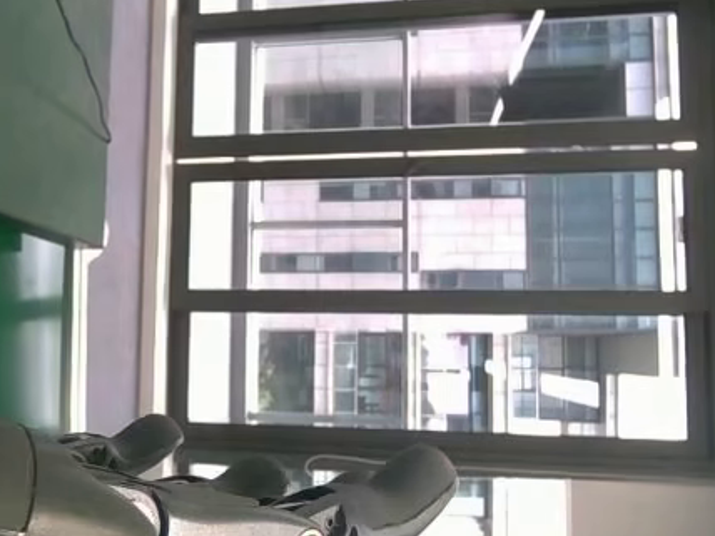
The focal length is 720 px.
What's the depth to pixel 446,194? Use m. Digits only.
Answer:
2.81
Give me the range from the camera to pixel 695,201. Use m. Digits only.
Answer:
2.68
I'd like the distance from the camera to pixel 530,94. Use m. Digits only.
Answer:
2.84
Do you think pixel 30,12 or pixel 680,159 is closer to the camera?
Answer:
pixel 30,12
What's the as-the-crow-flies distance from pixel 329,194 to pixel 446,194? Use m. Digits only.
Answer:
0.45
